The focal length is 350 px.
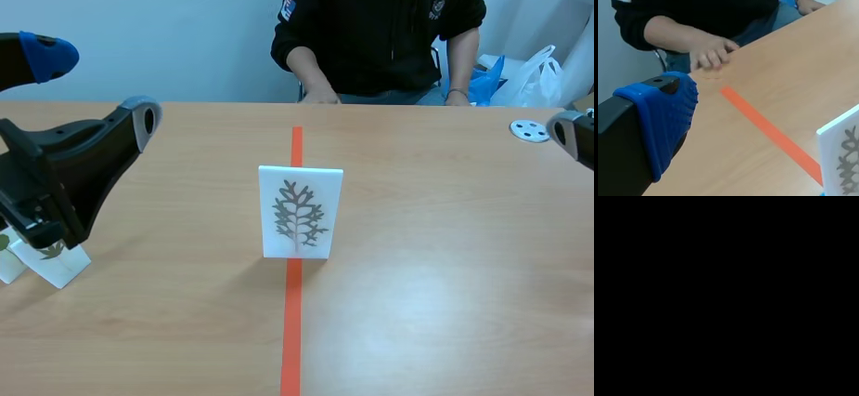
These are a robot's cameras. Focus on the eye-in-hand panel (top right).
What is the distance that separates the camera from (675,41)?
0.80 meters

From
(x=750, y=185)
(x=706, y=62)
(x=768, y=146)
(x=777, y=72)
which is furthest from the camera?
(x=706, y=62)

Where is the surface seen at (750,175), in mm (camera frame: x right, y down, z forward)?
(29, 99, 460)

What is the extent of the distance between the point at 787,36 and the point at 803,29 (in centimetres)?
4.1

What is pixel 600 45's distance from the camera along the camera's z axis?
1023 mm

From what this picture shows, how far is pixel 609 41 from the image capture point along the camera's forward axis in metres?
1.04

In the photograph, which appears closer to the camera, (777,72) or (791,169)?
(791,169)

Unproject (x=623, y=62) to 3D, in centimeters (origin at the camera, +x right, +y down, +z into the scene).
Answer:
(-30.8, -10.8, 108.7)

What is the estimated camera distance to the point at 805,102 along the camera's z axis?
541 mm

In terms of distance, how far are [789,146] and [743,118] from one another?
0.313ft

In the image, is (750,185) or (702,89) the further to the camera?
(702,89)

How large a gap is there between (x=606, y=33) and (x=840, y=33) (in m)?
0.66

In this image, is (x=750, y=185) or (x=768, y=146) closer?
(x=750, y=185)

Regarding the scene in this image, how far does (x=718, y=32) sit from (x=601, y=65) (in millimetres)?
348

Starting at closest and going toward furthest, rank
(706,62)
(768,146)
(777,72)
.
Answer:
(768,146) → (777,72) → (706,62)

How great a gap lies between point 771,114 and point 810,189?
0.492ft

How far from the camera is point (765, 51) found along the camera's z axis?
2.244 feet

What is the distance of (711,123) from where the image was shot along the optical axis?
1.827ft

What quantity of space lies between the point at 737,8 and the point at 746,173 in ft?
1.97

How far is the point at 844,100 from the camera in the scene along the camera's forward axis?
20.46 inches

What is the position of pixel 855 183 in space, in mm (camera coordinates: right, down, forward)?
(130, 88, 349)

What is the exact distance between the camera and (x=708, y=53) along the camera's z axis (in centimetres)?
70.6

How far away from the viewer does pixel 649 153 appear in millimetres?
105
